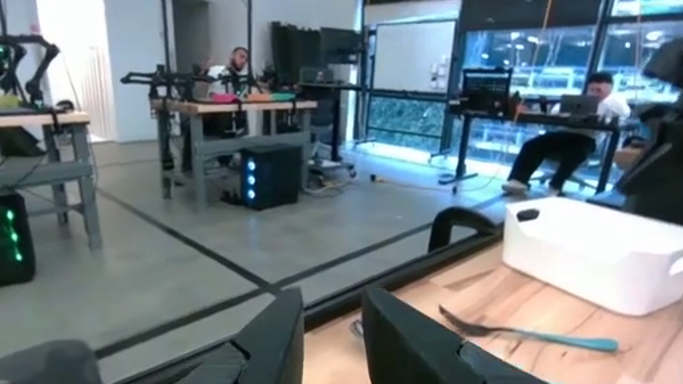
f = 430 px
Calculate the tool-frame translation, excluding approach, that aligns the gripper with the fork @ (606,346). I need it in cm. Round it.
You'd move 30 centimetres right and 19 centimetres down.
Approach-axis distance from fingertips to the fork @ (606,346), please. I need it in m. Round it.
Around 0.26 metres to go.
